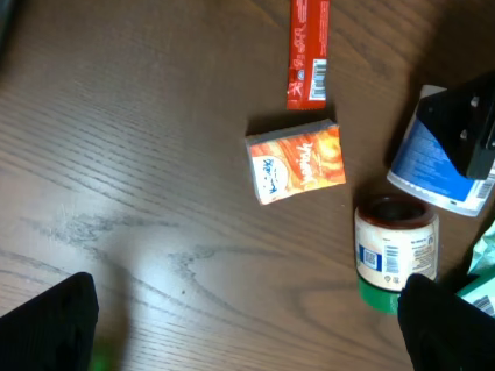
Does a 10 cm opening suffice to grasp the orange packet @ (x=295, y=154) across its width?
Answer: yes
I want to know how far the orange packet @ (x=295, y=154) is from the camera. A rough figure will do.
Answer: The orange packet @ (x=295, y=154) lies at roughly 29 cm from the camera.
